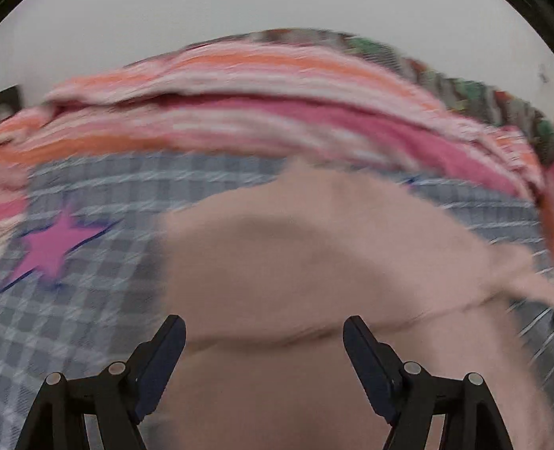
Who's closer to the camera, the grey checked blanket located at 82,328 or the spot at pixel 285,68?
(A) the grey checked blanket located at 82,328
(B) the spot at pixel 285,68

(A) the grey checked blanket located at 82,328

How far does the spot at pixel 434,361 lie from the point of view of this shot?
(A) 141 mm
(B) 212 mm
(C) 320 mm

(A) 141 mm

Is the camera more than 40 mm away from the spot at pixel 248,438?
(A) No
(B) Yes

(B) Yes

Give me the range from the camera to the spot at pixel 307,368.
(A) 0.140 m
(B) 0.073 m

(A) 0.140 m

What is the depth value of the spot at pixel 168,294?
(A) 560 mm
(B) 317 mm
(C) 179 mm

(C) 179 mm

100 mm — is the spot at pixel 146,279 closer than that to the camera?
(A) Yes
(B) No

(B) No

